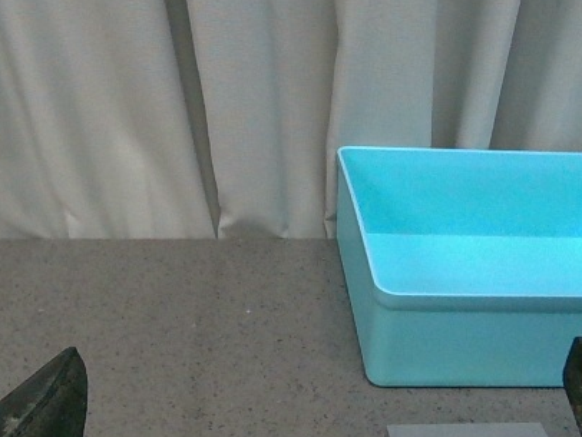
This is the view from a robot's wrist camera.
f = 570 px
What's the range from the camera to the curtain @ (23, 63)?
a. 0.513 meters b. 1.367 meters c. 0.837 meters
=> a
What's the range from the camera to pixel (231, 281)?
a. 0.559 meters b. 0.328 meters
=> a
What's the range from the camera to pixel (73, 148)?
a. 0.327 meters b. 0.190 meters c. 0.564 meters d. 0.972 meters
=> c
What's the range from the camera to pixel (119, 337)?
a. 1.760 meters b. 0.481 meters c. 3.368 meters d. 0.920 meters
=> b
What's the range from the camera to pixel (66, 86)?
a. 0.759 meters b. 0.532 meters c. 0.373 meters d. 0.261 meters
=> b
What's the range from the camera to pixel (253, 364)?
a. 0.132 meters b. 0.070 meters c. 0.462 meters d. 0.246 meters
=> c
